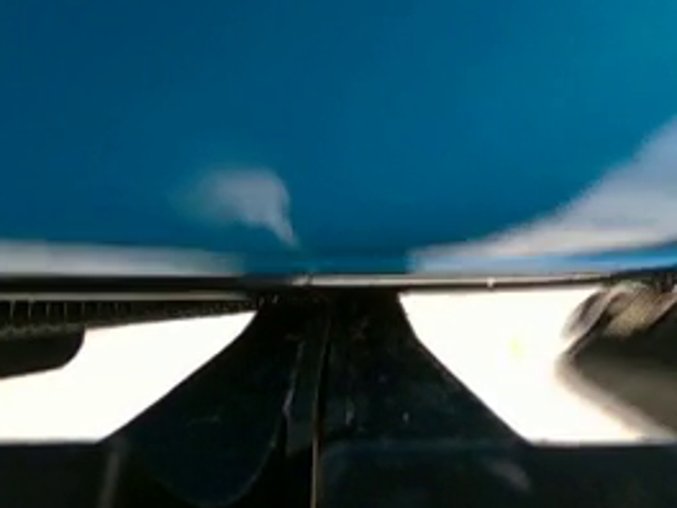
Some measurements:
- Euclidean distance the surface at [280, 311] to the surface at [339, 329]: 1.0 cm.
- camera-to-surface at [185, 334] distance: 23.5 cm.
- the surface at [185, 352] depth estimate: 23.6 cm.
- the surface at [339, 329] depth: 10.8 cm.
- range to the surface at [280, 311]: 11.5 cm.
